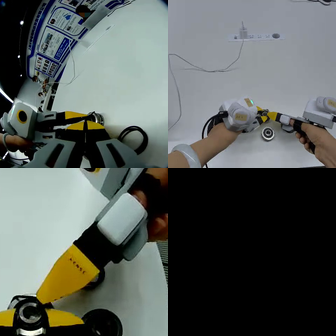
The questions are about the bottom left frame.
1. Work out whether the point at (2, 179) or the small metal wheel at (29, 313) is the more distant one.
the point at (2, 179)
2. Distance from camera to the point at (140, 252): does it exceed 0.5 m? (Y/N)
N
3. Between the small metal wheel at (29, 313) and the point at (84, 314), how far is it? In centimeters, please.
5.6 cm
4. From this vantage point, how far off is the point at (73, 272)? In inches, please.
4.1 in
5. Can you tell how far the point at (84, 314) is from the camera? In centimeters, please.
15.3 cm
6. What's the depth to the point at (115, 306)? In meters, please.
0.168 m
